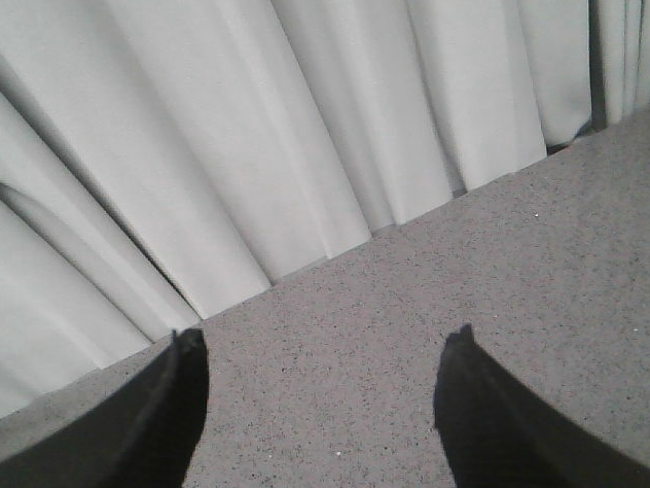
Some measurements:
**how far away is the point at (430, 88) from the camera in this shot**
~64.7 cm

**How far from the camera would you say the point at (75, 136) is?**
~49.5 cm

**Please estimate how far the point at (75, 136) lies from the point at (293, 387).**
~35.4 cm

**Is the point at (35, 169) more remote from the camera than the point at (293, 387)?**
No

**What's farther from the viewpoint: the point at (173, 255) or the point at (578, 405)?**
The point at (173, 255)

